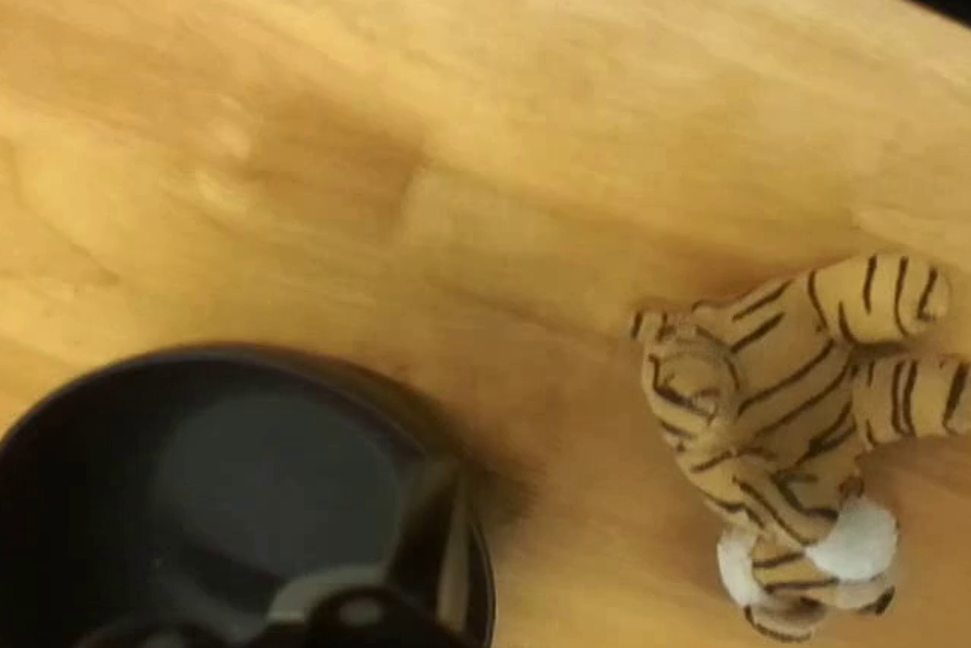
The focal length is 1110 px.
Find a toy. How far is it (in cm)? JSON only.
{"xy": [784, 386], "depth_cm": 34.8}
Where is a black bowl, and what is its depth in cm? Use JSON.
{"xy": [220, 473], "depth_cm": 41.3}
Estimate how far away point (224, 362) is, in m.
0.37
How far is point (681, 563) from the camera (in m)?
0.42
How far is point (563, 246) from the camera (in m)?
0.39
